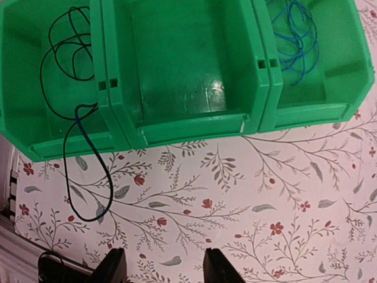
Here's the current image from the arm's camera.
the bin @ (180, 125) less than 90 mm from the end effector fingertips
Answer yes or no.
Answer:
No
